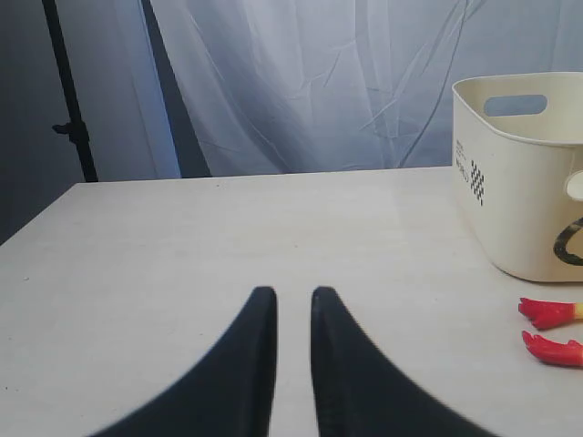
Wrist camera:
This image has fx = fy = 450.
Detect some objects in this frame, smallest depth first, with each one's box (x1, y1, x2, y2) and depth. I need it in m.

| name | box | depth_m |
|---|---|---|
| red chili pepper | [522, 330, 583, 367] | 0.337 |
| red chili pepper | [518, 298, 583, 330] | 0.374 |
| beige plastic basket | [453, 73, 583, 281] | 0.377 |
| black tripod stand | [42, 0, 97, 182] | 0.803 |
| translucent plastic sheet | [151, 0, 583, 176] | 0.828 |

